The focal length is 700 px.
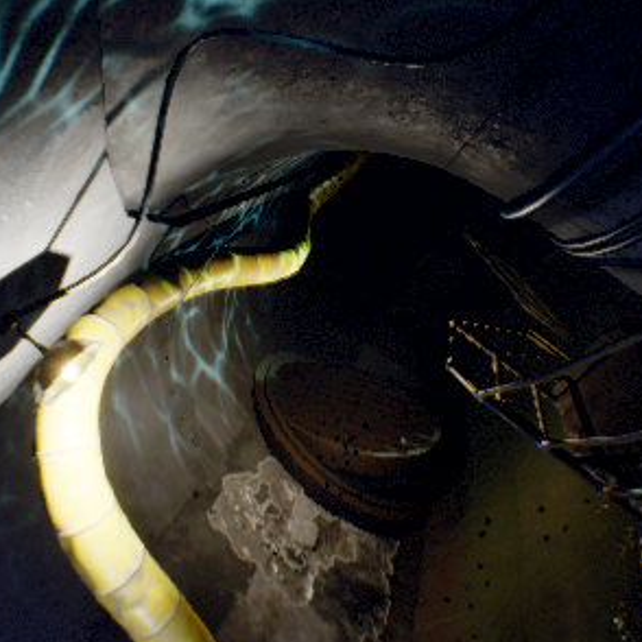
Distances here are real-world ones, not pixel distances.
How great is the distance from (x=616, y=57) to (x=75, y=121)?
267 cm

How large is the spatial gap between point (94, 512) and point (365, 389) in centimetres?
652

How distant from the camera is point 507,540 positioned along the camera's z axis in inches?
329

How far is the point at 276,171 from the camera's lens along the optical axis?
26.9 feet

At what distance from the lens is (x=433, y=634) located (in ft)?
26.1

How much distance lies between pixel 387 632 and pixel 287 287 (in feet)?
19.5

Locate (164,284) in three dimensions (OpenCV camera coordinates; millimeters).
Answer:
(-1324, -342, 5983)

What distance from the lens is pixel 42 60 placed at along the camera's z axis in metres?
2.52

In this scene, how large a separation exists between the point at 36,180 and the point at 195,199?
115 inches

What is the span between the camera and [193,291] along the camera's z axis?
6468 mm

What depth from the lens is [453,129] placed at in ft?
14.4

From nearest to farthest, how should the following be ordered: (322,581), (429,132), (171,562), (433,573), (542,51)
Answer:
(542,51)
(429,132)
(171,562)
(322,581)
(433,573)

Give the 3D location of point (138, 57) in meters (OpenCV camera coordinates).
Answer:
(-0.88, -1.28, 3.23)

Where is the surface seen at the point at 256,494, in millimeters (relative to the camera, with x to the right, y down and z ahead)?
(-733, 1913, 8485)

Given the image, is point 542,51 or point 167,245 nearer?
point 542,51

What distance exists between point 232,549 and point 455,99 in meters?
5.33

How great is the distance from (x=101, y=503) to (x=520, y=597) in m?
4.47

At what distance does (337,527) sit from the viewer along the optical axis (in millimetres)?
9049

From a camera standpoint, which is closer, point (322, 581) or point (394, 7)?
point (394, 7)

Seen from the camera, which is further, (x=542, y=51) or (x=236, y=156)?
(x=236, y=156)

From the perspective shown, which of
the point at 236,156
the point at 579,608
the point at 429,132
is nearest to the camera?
the point at 429,132

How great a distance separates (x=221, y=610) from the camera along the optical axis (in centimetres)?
704

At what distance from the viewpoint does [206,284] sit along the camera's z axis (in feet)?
21.9
